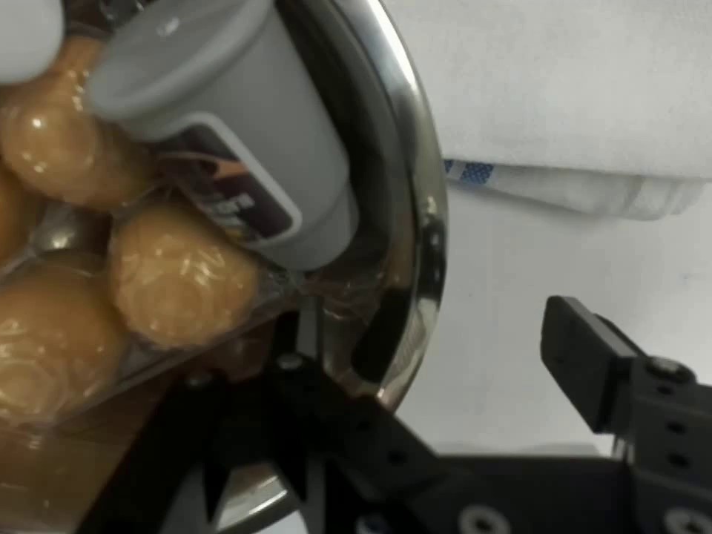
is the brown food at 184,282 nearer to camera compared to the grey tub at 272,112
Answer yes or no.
No.

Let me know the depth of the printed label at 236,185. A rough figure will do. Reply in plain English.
The depth is 11 cm.

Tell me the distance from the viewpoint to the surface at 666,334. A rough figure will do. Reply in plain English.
24 cm or so.

